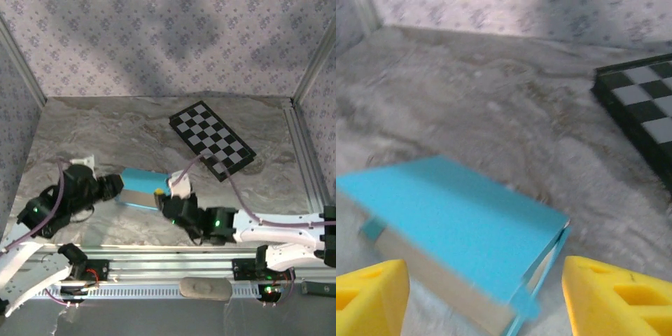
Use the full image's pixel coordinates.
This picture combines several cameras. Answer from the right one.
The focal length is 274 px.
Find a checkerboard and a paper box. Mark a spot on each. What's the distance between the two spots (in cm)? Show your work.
Checkerboard: pixel (664, 112), depth ≈ 36.6 cm
Paper box: pixel (460, 218), depth ≈ 24.9 cm
Difference across the image ≈ 29.2 cm
Depth difference = 36.6 - 24.9 = 11.7 cm
Straight-line distance = √(difference across the image² + depth difference²) = √(29.2² + 11.7²) = 31.5 cm
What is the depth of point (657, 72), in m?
0.42
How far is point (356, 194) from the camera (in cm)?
24.3
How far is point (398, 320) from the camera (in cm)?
8.5
